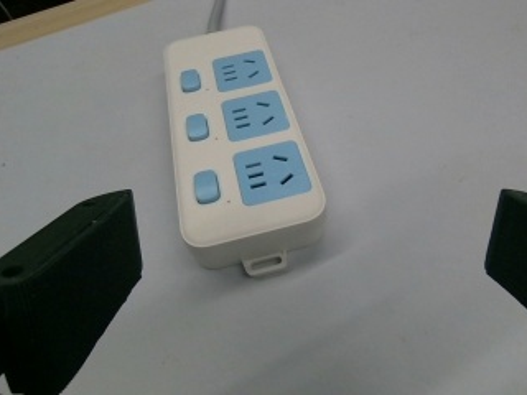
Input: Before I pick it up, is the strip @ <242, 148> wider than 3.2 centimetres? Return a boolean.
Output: True
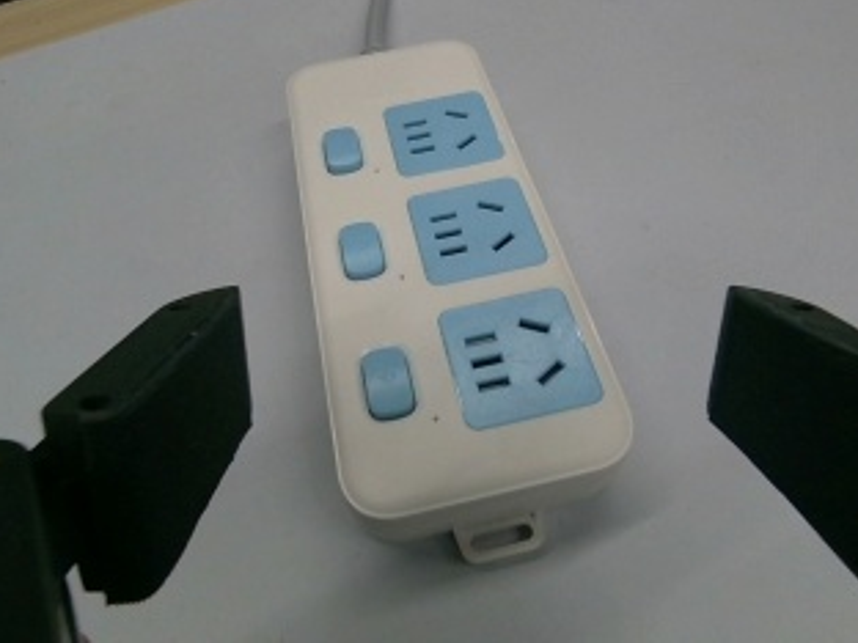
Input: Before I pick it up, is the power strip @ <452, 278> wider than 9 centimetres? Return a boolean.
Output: False
